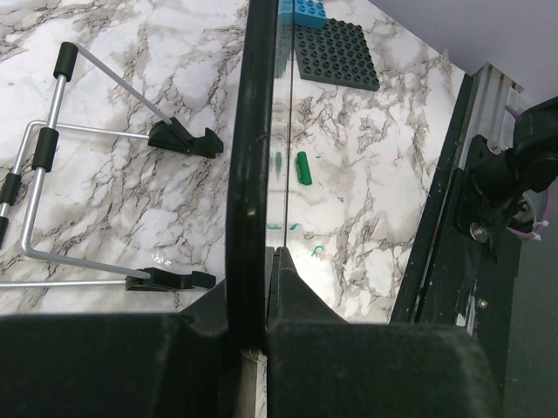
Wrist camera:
(1) How much distance separates the camera from pixel (284,363)?
A) 3.2 cm
B) 1.9 cm
Solution: A
(2) What's the distance from my viewpoint to pixel (413,263)?
A) 21.6 cm
B) 41.6 cm
C) 80.2 cm
D) 154.6 cm
Solution: B
(3) How far does the camera sit from pixel (232,87)?
A) 22.1 cm
B) 11.5 cm
C) 42.1 cm
Solution: C
(4) Let me know the depth of pixel (80,279).
A) 42.0 cm
B) 19.0 cm
C) 28.3 cm
Solution: C
(5) Looking at this photo, is pixel (456,80) or pixel (159,300) farther from where the picture was taken?
A) pixel (159,300)
B) pixel (456,80)
Solution: B
(6) Where along the depth axis is pixel (317,16), counting from the camera?
A) 49.4 cm
B) 99.1 cm
C) 69.9 cm
Solution: A
